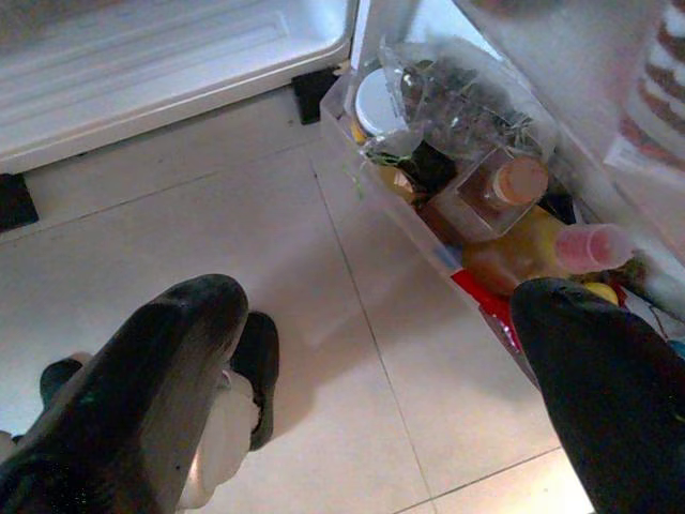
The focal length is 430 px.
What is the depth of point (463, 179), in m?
0.38
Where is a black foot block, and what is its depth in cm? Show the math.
Location: (17, 209)
Edge pixels: (19, 175), (19, 226)
Span in pixels = 226 - 175 = 51 px
Real span ≈ 7.4 cm
Distance = focal length * real span / span in pixels = 430 * 7.4 / 51 = 62.4 cm
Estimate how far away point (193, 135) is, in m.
0.64
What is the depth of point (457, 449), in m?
0.65
